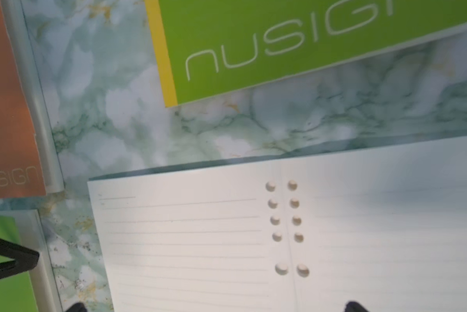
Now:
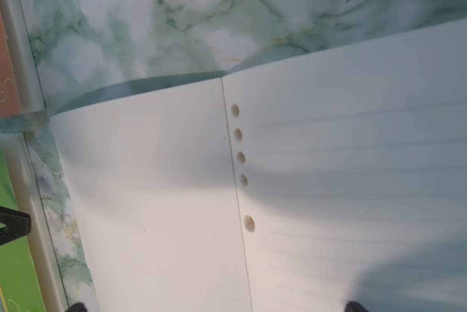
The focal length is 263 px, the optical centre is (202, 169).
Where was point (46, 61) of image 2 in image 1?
[69, 150]
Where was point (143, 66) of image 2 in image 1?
[162, 157]
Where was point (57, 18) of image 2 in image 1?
[82, 119]
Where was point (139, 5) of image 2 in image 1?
[159, 115]
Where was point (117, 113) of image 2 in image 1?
[139, 192]
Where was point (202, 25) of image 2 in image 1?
[211, 132]
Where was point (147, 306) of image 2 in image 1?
out of view
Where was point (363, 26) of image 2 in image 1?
[320, 139]
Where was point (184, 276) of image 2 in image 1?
out of view
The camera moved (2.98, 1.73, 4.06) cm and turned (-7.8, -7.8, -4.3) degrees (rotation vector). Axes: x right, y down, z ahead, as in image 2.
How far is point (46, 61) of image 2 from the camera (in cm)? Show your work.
In image 1: (69, 150)
Lens distortion: small, but non-square pixels can throw off triangulation
Depth by eye ≈ 17.2 cm
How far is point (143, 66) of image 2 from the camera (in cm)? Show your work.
In image 1: (162, 157)
Lens distortion: small, but non-square pixels can throw off triangulation
Depth by eye ≈ 13.7 cm
